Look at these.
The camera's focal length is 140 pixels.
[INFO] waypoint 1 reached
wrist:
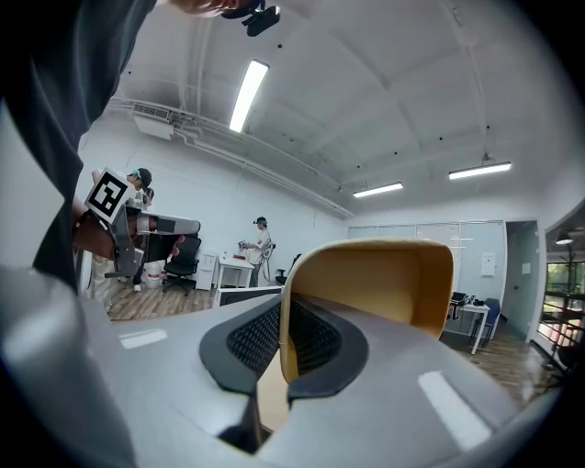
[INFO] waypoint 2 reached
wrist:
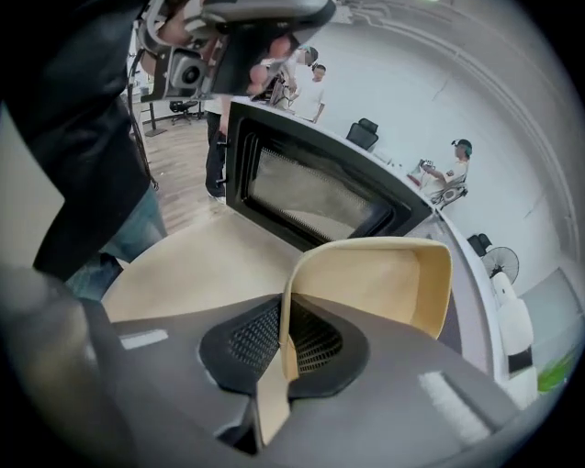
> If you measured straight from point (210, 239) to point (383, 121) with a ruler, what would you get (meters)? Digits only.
2.93
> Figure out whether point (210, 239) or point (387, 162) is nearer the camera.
point (210, 239)
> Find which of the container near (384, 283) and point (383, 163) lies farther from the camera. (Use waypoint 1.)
point (383, 163)
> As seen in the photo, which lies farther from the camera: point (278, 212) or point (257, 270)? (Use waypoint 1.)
point (278, 212)
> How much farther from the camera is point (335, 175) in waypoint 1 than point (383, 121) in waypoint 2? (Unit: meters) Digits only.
2.58
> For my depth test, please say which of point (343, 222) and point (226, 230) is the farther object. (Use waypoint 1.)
point (343, 222)
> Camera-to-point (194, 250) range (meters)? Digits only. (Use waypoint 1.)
2.45
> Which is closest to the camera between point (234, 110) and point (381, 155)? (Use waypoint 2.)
point (234, 110)
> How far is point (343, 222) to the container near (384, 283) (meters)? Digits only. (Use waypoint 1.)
5.24
